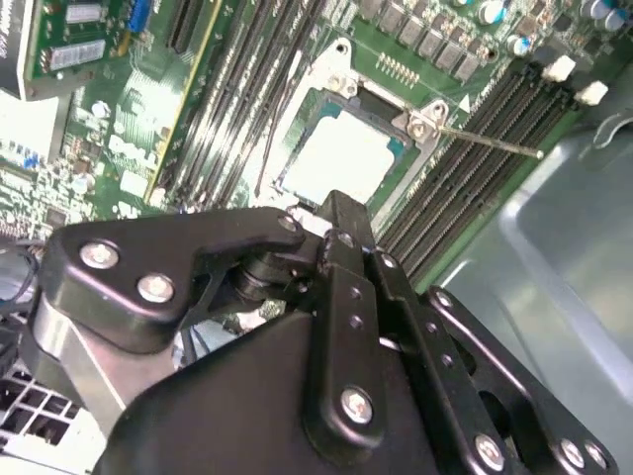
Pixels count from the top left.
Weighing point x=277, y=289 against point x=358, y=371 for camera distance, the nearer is point x=358, y=371.
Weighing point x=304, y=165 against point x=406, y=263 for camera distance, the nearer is point x=304, y=165.
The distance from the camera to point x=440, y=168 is 210 mm.
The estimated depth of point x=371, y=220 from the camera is 227 mm.
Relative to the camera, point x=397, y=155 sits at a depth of 202 mm.
